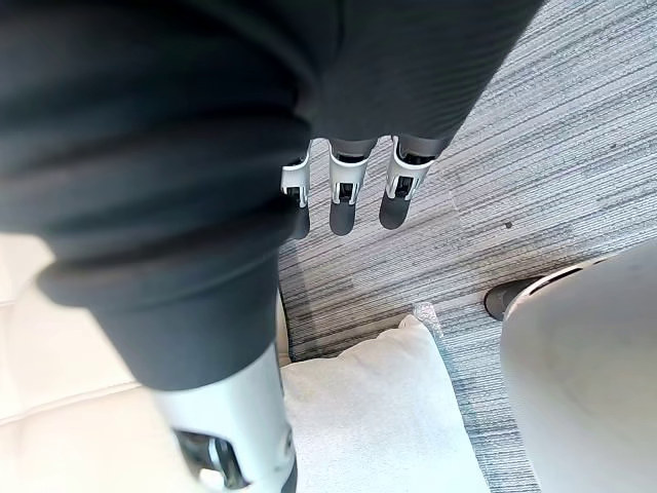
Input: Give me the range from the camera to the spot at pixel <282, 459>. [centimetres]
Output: Approximately 8.1 centimetres.
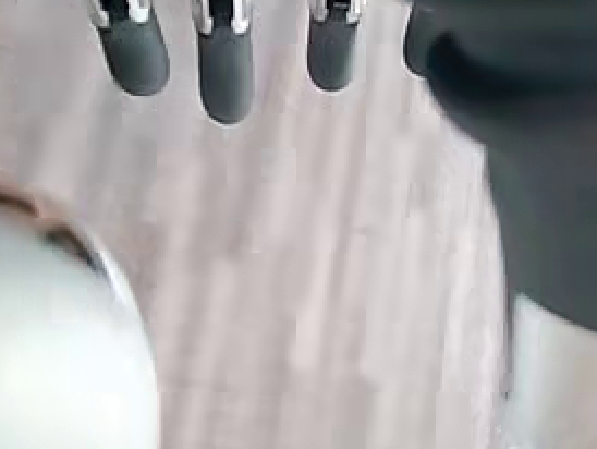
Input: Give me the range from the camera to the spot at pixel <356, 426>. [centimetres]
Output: Approximately 84.1 centimetres.
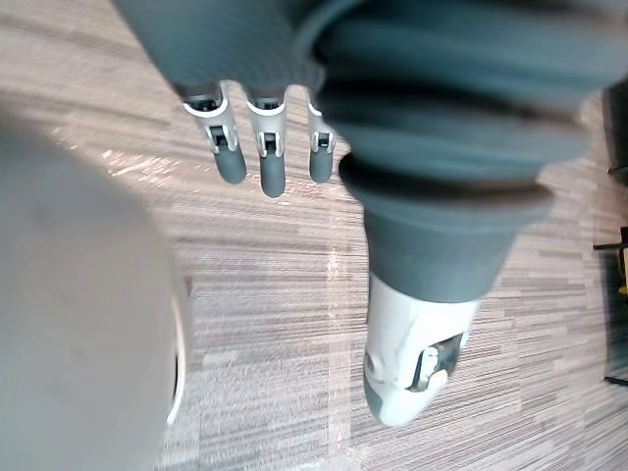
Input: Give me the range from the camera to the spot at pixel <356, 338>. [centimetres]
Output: Approximately 67.2 centimetres.
